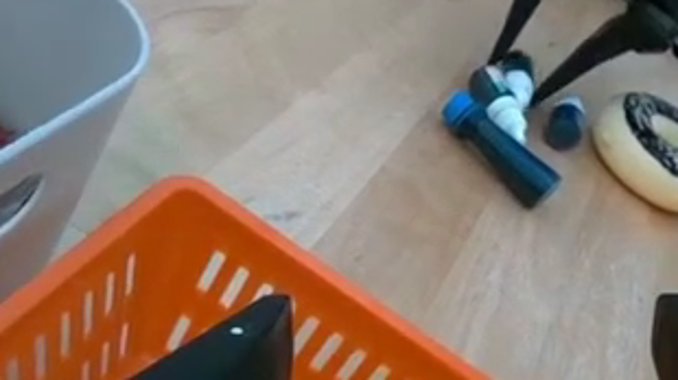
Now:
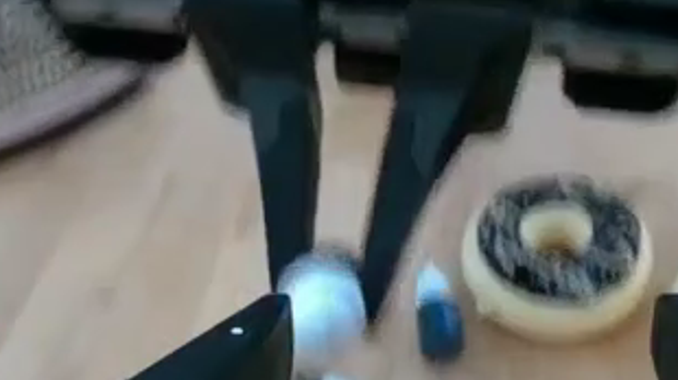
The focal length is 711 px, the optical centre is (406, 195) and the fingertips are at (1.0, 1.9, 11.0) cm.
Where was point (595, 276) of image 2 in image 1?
out of view
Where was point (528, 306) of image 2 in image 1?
[638, 151]
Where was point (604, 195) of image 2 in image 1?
out of view
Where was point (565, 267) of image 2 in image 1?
[675, 151]
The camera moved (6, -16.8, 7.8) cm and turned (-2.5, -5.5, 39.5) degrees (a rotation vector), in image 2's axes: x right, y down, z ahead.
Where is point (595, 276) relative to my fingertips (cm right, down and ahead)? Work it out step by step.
Same point in image 1: out of view, so can't triangulate
Depth ≈ 28.7 cm
Right of the camera = (x - centre x) * depth / focal length = (595 - 406) * 28.7 / 711 = 7.6 cm
Down from the camera = (y - centre y) * depth / focal length = (276 - 195) * 28.7 / 711 = 3.3 cm
From the fingertips = (right, down, depth) - fingertips = (7.6, 3.3, 28.7) - (1.0, 1.9, 11.0) = (6.6, 1.4, 17.7) cm
If I closed now, would that point be between the fingertips? no
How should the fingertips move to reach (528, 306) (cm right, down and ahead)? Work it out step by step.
Same point in image 1: (638, 151)
Lens distortion: small
Without the rotation = (638, 151) rotated by (2.5, 5.5, -39.5) degrees = (617, -46)
Disparity in y = -46 - 306 = -352 px
Pixels from centre = -46 - 195 = -241 px
Depth = (focal length * move down - pixels from centre * move ahead) / disparity = (711 * (-16.8) - (-241) * 7.8) / (-352) = (-11944.8 - (-1879.8)) / (-352) = -10065 / (-352) = 28.6 cm
Right of the camera = (x - centre x) * depth / focal length = (528 - 406) * 28.6 / 711 = 4.9 cm
Down from the camera = (y - centre y) * depth / focal length = (306 - 195) * 28.6 / 711 = 4.5 cm
From the fingertips = (right, down, depth) - fingertips = (4.9, 4.5, 28.6) - (1.0, 1.9, 11.0) = (3.9, 2.6, 17.6) cm
If I closed now, would that point be between the fingertips? no
